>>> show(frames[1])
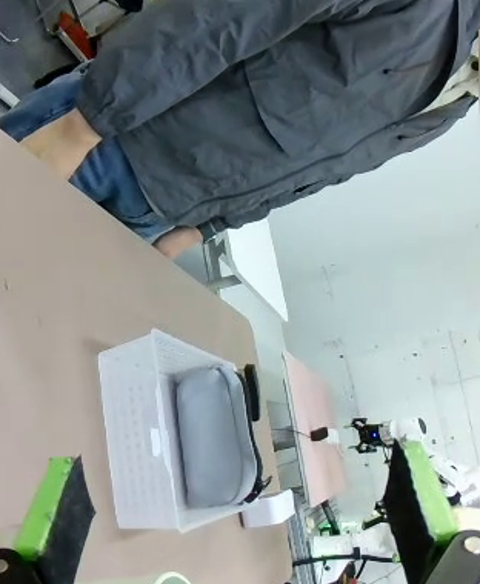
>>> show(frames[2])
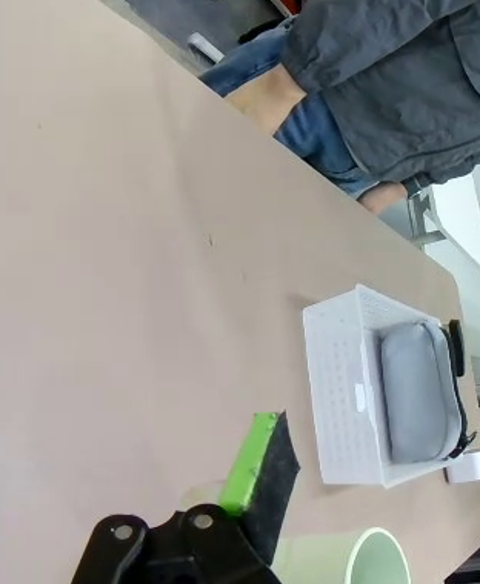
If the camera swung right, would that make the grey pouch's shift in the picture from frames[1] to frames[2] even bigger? no
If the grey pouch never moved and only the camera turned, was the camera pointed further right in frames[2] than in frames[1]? no
